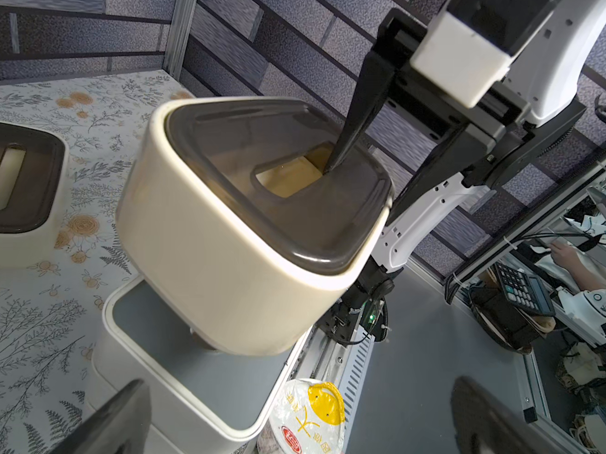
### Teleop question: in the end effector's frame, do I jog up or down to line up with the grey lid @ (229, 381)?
Move down.

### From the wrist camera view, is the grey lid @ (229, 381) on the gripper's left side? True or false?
True

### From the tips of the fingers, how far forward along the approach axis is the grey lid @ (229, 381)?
Around 6.8 cm to go.

